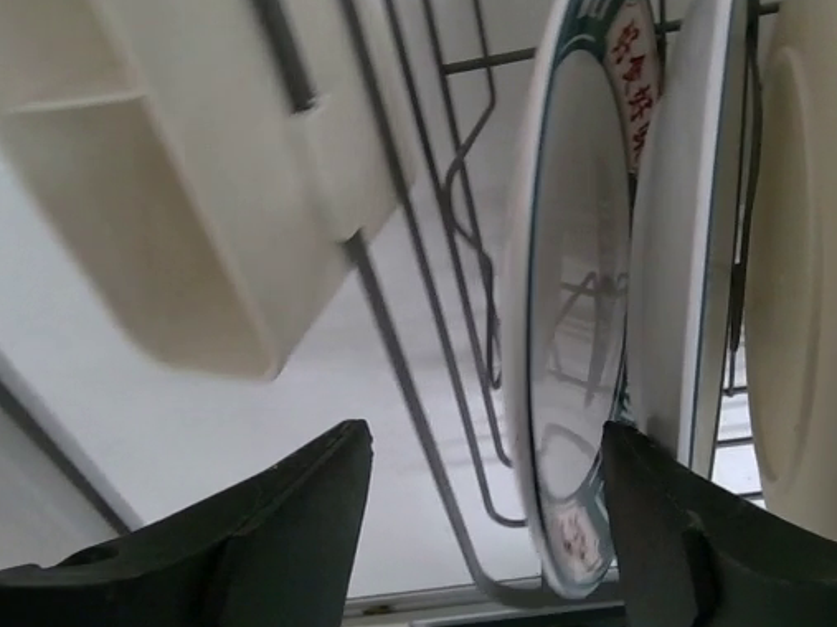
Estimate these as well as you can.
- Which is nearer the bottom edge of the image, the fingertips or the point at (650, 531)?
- The point at (650, 531) is nearer the bottom of the image than the fingertips.
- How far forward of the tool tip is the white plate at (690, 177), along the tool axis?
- Something like 0.025m.
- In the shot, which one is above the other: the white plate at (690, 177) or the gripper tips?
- In the shot, the white plate at (690, 177) is above the gripper tips.
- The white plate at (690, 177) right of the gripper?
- Yes.
